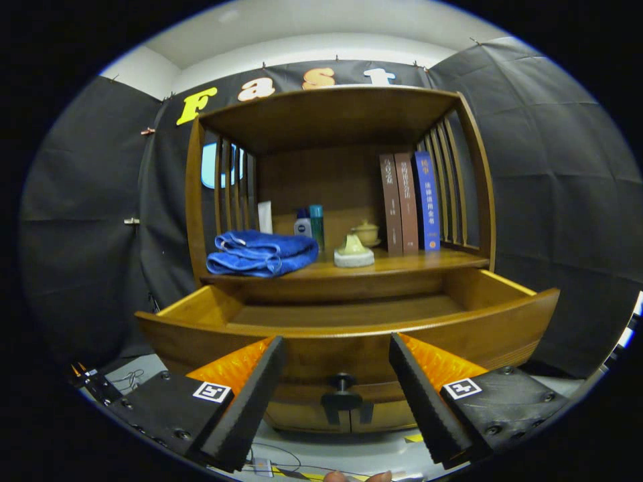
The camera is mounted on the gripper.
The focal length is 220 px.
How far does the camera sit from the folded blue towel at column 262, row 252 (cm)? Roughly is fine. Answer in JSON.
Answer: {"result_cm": 38}
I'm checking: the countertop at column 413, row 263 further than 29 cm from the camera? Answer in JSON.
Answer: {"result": true}
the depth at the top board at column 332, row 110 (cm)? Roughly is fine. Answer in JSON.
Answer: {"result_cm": 40}
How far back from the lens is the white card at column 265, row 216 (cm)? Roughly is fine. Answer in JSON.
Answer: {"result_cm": 62}
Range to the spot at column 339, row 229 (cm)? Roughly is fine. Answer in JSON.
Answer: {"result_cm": 67}
